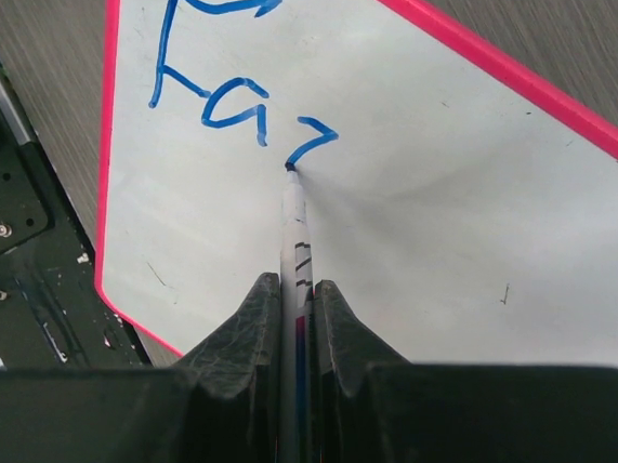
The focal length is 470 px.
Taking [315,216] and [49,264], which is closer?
[315,216]

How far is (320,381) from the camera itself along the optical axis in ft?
0.28

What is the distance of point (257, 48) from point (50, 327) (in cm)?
32.4

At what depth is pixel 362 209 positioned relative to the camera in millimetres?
179

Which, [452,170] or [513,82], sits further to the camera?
[452,170]

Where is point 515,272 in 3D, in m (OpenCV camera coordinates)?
(0.074, 0.014, 0.166)

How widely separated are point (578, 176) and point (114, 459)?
14.2cm

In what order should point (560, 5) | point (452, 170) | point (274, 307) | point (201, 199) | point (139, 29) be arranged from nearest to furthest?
point (274, 307)
point (452, 170)
point (139, 29)
point (201, 199)
point (560, 5)

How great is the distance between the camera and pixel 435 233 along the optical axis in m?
0.17

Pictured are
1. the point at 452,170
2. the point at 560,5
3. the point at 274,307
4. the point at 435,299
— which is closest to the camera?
the point at 274,307

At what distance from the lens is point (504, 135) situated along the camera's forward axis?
0.449ft

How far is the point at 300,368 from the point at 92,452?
78 mm

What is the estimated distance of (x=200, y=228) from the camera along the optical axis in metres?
0.23

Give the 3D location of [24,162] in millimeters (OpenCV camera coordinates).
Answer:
(-226, -55, 368)

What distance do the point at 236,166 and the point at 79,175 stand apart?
0.24 metres

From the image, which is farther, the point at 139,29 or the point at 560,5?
the point at 560,5

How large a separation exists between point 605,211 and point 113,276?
283 mm

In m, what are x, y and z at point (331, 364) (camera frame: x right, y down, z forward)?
(0.004, 0.023, 0.080)

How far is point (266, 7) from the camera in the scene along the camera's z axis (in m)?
0.14

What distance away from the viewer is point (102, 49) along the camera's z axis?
14.58 inches

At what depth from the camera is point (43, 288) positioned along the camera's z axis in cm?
37.5

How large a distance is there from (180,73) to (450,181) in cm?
10.7

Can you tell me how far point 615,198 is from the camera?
0.440 ft
